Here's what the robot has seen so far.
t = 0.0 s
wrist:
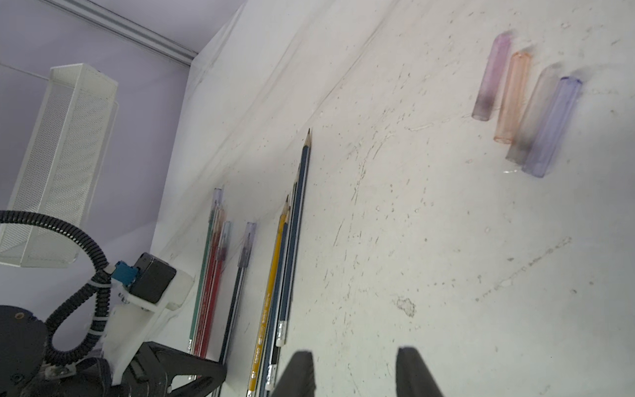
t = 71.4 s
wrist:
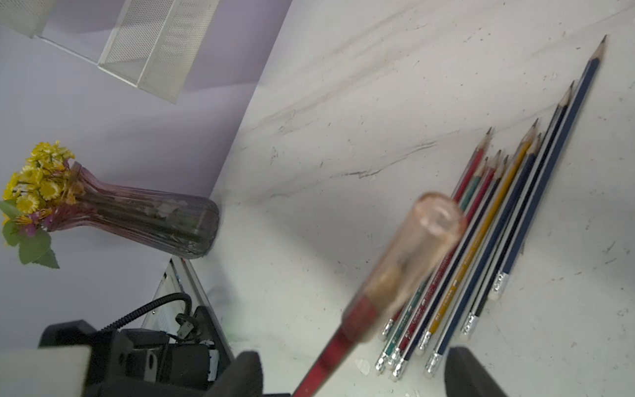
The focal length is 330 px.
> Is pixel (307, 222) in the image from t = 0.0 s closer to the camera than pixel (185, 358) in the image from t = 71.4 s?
Yes.
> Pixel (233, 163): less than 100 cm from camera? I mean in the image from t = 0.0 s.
Yes.
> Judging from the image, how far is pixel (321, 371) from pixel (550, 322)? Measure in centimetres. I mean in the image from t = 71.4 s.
16.7
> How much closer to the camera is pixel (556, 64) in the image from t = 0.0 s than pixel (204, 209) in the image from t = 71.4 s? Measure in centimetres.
45.2
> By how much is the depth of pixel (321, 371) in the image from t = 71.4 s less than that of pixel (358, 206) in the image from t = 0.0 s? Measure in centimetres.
14.5
